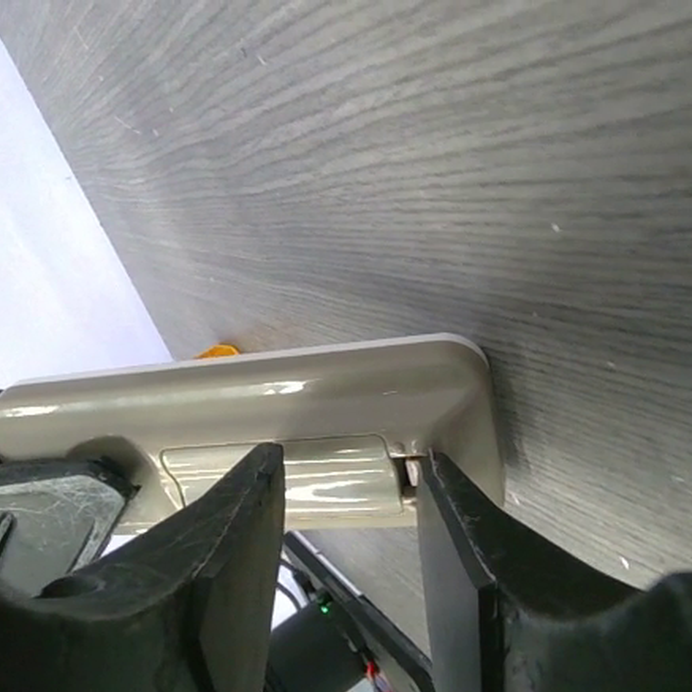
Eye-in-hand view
What distance separates the battery cover seen at (331, 480) from the camera? Give it in cm. A rough figure will do. Answer in a sentence.
Relative to the camera, the battery cover seen at (331, 480) sits at a depth of 16 cm.

